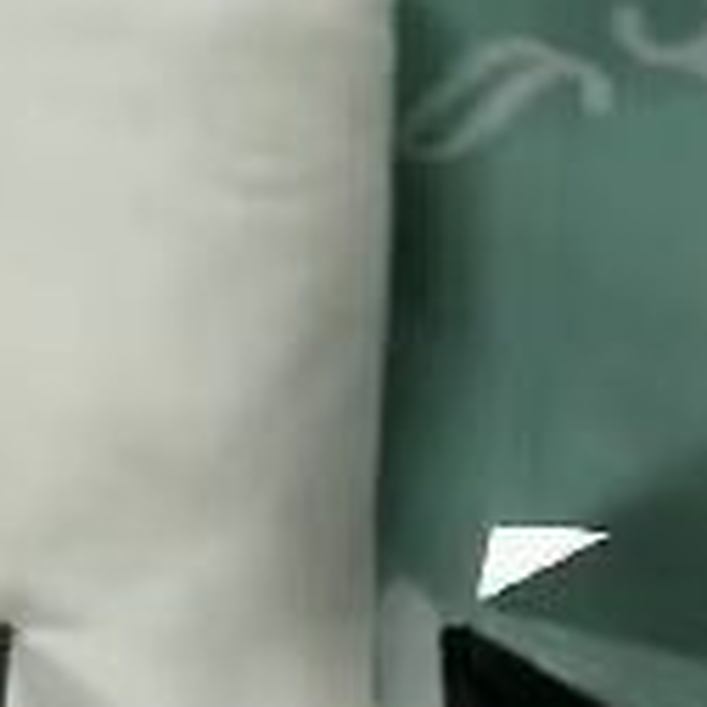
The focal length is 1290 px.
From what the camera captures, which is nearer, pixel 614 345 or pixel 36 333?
pixel 614 345

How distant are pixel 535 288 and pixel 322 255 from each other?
0.03m

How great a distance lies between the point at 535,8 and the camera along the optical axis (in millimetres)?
135

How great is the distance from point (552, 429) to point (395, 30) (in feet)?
0.17

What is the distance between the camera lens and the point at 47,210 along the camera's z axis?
19.4cm

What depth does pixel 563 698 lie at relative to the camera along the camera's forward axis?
0.17m

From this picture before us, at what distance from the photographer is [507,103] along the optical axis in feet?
0.47

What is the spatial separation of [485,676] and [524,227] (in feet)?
0.21

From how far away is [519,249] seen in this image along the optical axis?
150mm

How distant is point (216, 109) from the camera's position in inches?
6.61

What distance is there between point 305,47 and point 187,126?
22mm

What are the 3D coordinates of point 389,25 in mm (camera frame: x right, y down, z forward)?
(4, -38, 151)

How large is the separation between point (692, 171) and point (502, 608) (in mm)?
75

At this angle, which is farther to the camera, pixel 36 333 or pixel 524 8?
pixel 36 333

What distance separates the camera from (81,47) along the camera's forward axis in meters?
0.18

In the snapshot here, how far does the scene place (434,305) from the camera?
164mm

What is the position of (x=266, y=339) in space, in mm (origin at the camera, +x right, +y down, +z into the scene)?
(-12, -2, 180)

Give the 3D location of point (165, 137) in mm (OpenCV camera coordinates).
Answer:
(-26, -29, 175)

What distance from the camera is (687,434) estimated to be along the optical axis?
14.7 centimetres

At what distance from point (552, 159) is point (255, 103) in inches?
1.66
